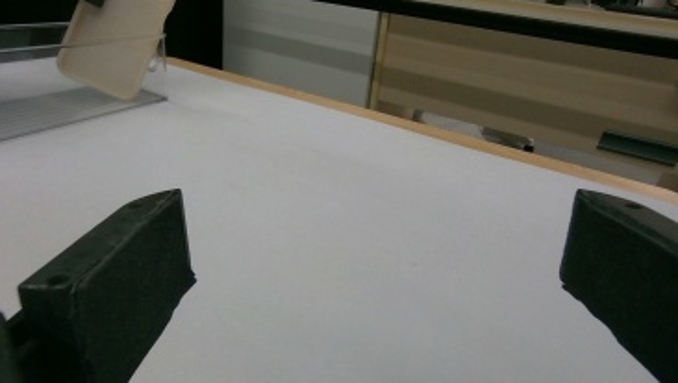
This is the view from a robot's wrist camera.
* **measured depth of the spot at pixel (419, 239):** 0.273m
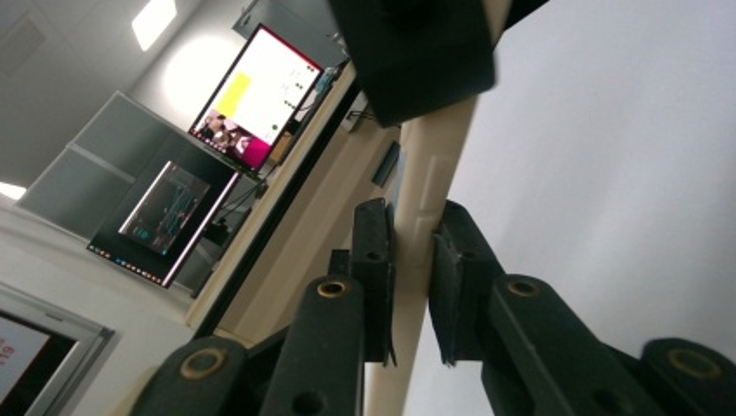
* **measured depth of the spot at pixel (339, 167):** 1.522m
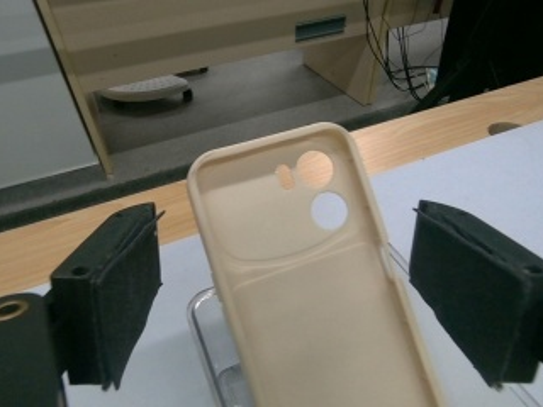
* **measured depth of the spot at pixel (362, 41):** 1.545m
